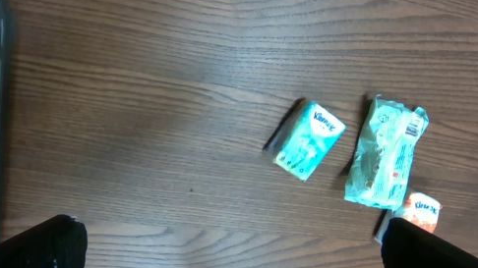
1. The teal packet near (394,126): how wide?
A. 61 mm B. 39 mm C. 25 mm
A
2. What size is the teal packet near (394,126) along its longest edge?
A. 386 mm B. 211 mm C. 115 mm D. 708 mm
C
